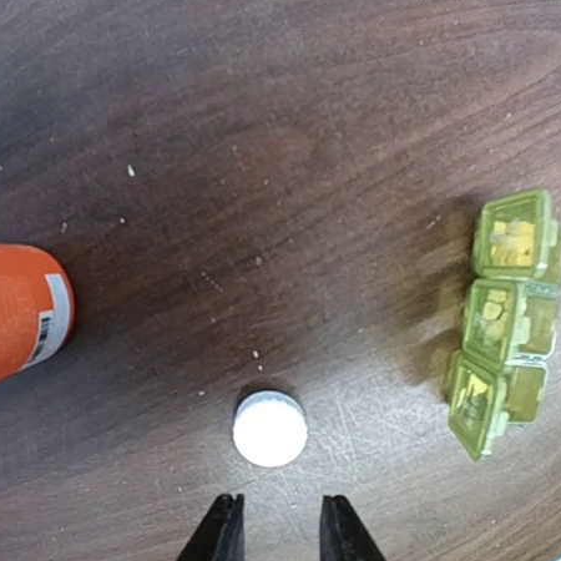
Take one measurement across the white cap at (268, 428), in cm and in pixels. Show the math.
Actual size: about 2.9 cm
Edge pixels: (233, 428), (307, 428)
Size in the image = 307 - 233 = 74 px
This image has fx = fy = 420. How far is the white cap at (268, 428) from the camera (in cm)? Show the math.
Depth = focal length * actual size / size in the image = 420 * 2.9 / 74 = 16.5 cm
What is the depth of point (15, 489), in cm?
17.8
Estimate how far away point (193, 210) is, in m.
0.168
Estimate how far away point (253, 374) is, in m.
0.172
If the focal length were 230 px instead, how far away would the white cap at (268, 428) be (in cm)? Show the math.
Depth = focal length * actual size / size in the image = 230 * 2.9 / 74 = 9.0 cm
